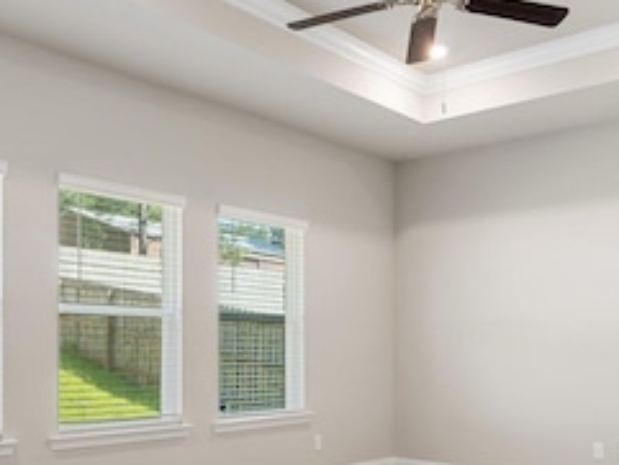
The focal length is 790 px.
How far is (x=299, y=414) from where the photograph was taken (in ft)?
19.6

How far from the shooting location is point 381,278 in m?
7.00

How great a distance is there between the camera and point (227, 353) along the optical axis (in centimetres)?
559

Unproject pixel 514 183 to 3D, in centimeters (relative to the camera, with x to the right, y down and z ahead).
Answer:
(165, -36, 647)

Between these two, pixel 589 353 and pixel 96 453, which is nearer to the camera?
pixel 96 453

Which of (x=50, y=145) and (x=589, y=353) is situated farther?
(x=589, y=353)

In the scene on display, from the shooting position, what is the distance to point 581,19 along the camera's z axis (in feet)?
16.6

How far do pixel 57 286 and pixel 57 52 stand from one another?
52.8 inches

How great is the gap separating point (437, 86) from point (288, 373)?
7.95 feet

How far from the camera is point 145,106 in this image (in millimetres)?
5181

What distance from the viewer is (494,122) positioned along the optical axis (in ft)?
19.7

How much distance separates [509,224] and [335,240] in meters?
1.42

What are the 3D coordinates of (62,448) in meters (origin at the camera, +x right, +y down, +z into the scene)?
(-1.43, 1.25, 4.42)

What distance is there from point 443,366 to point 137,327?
9.37ft

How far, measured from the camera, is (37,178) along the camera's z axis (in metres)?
4.53

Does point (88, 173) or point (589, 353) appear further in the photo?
point (589, 353)

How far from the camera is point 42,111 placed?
15.1ft

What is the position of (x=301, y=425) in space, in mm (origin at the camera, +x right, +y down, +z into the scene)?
(-60, 1517, 6019)

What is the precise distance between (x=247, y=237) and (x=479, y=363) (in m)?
2.22

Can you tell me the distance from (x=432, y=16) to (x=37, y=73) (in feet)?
7.43

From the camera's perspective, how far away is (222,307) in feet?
18.3
